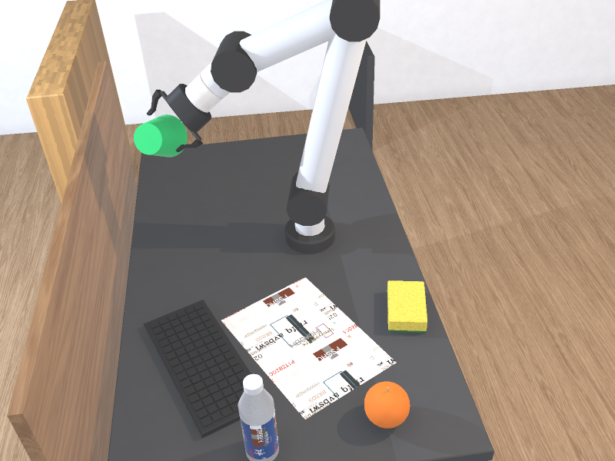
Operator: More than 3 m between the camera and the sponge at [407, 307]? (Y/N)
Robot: N
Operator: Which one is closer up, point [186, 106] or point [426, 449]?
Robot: Point [426, 449]
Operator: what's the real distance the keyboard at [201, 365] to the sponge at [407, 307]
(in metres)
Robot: 0.41 m
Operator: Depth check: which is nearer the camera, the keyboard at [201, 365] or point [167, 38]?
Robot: The keyboard at [201, 365]
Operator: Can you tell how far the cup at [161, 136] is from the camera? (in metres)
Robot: 1.34 m
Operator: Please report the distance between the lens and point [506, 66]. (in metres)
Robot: 3.38 m
